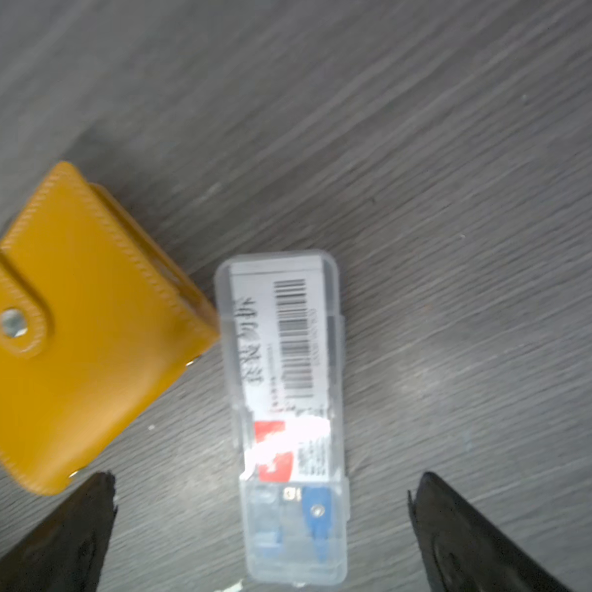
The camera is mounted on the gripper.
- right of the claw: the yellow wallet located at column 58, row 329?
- no
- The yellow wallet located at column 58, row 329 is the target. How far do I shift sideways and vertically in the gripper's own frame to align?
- Go 7.6 centimeters left and 2.3 centimeters up.
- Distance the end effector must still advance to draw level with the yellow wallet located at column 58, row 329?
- 4.3 centimeters ahead.
